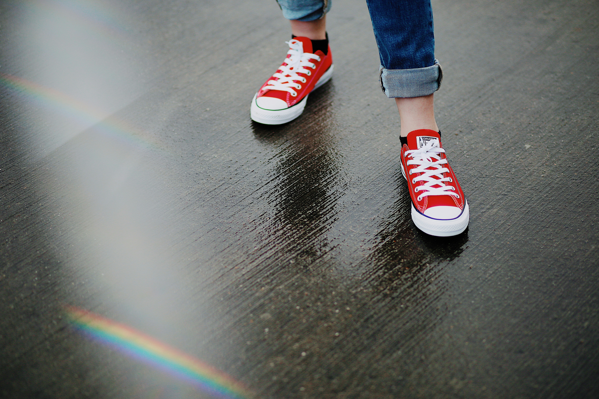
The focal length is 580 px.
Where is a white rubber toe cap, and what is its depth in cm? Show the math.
Pixel: (442, 212)
Edge pixels: (423, 212), (461, 212)
Size in the image = 461 - 423 = 38 px
Actual size ≈ 6.6 cm
Depth = focal length * actual size / size in the image = 580 * 6.6 / 38 = 100.7 cm
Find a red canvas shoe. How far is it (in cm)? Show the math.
Pixel: (432, 186)
Edge pixels: (414, 131), (449, 235)
Size in the image = sqrt((449 - 414)^2 + (235 - 131)^2) = 110 px
Actual size ≈ 19.7 cm
Depth = focal length * actual size / size in the image = 580 * 19.7 / 110 = 103.9 cm
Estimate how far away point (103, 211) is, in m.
1.08
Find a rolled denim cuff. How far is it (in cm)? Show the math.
Pixel: (411, 81)
Edge pixels: (380, 84), (442, 78)
Size in the image = sqrt((442 - 380)^2 + (84 - 78)^2) = 62 px
Actual size ≈ 11.3 cm
Depth = focal length * actual size / size in the image = 580 * 11.3 / 62 = 105.7 cm
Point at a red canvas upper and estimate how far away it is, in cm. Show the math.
Pixel: (429, 199)
Edge pixels: (411, 131), (442, 205)
Size in the image = sqrt((442 - 411)^2 + (205 - 131)^2) = 80 px
Actual size ≈ 14.4 cm
Depth = focal length * actual size / size in the image = 580 * 14.4 / 80 = 104.4 cm
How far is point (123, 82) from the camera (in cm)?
142.2
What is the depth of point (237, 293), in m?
0.94
